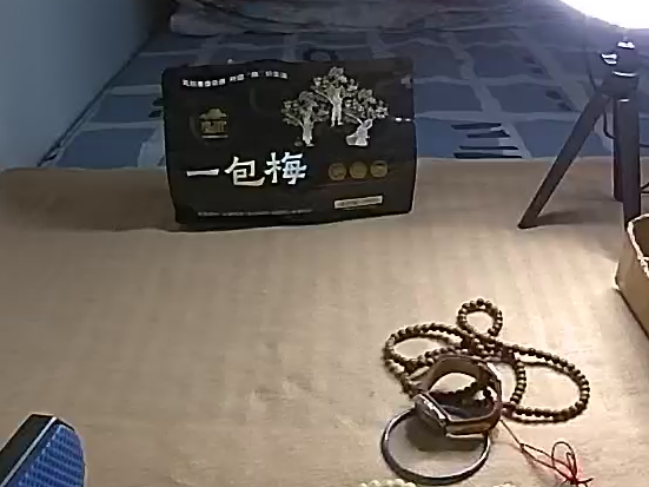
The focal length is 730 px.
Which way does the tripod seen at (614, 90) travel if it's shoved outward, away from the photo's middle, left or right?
right
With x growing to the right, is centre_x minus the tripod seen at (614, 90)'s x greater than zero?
no
